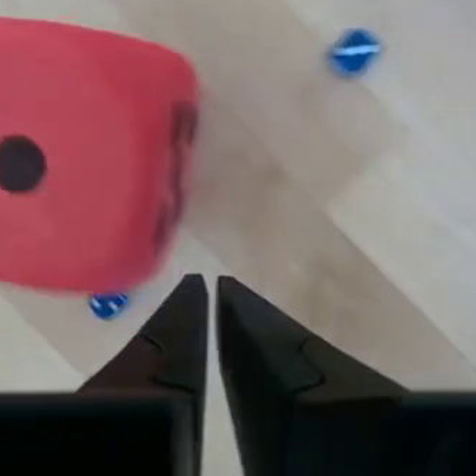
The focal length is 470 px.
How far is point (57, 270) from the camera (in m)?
0.134
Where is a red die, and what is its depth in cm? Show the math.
Location: (53, 125)
Endpoints: (27, 285), (68, 25)
Apparent span = sqrt((68 - 27)^2 + (285 - 25)^2) = 263 px
Actual span ≈ 7.4 cm
Distance from the camera = focal length * actual span / apparent span = 470 * 7.4 / 263 = 13.2 cm
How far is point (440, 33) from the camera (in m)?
0.183
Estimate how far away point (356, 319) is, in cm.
20.8
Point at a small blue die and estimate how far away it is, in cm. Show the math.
Location: (355, 49)
Endpoints: (340, 38), (368, 66)
Apparent span = sqrt((368 - 340)^2 + (66 - 38)^2) = 40 px
Actual span ≈ 1.6 cm
Distance from the camera = focal length * actual span / apparent span = 470 * 1.6 / 40 = 18.8 cm
